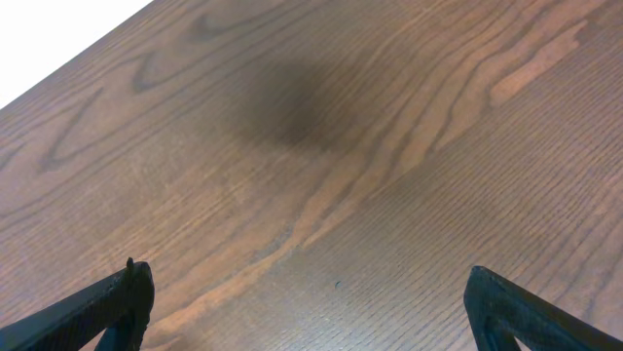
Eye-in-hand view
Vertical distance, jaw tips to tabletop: 19.6 cm.
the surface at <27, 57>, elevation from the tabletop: 3.3 cm.
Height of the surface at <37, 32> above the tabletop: 4.7 cm.
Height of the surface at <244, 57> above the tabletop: 0.0 cm.
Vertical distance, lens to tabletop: 29.5 cm.
